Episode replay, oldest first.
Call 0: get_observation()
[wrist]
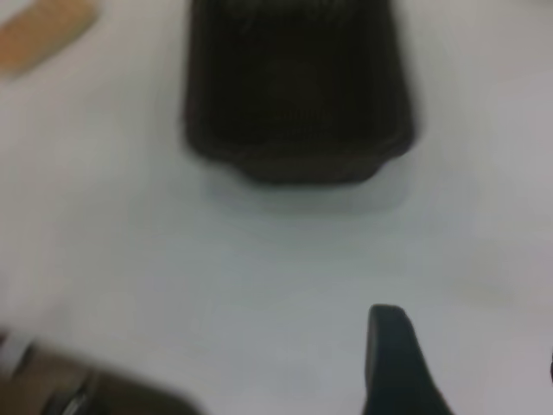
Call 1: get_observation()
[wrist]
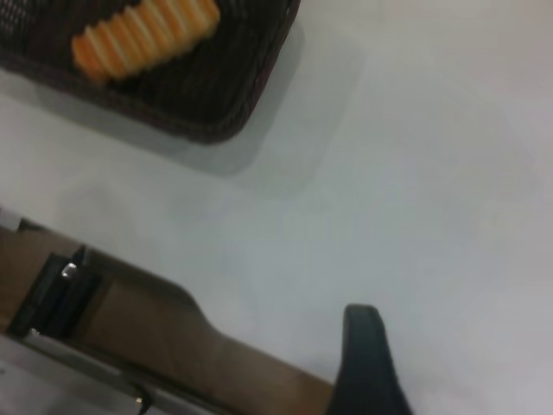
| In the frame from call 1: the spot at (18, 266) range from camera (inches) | 55 |
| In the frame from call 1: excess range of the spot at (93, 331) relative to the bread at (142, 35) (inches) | 34 |
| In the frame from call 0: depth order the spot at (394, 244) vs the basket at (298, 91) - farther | basket at (298, 91) |
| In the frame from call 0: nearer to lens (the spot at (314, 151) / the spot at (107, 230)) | spot at (314, 151) |
